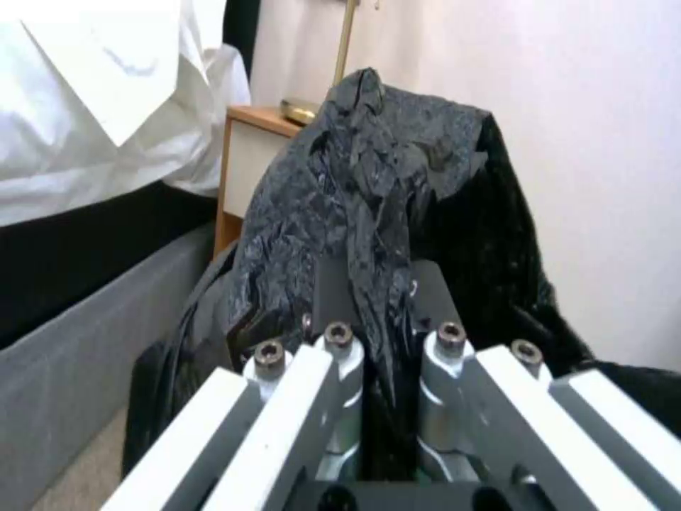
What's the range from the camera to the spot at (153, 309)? Close to 67.1 cm.
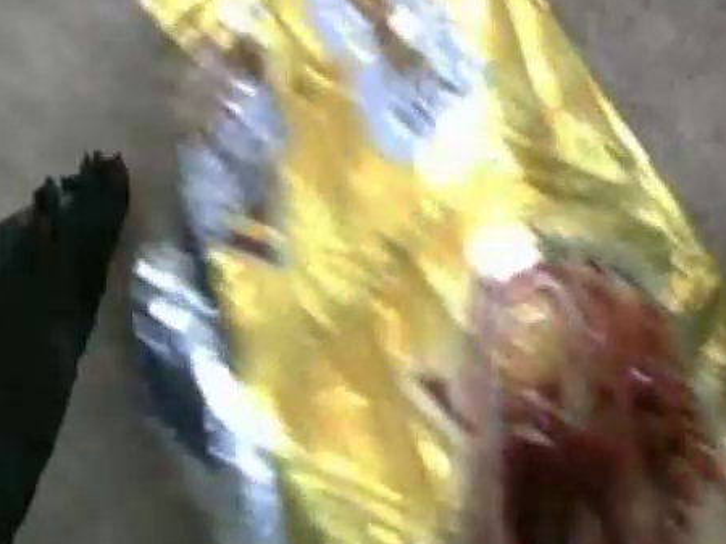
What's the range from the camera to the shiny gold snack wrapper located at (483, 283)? Close to 10.4 cm.
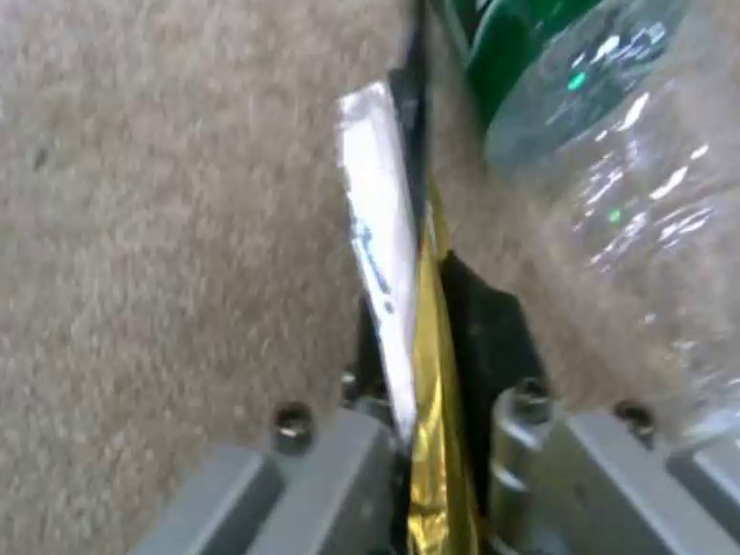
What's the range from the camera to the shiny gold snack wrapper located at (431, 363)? Close to 9.9 cm.
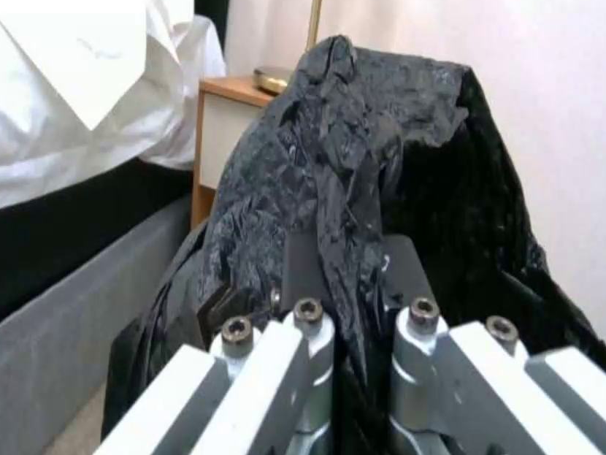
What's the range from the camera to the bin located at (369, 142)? Close to 14.3 cm.
